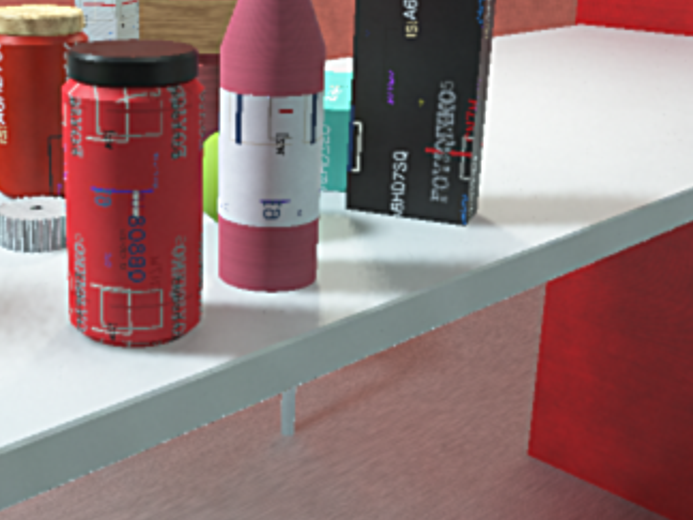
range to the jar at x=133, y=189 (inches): 19.2
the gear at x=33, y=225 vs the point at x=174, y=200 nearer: point at x=174, y=200
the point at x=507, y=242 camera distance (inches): 28.0
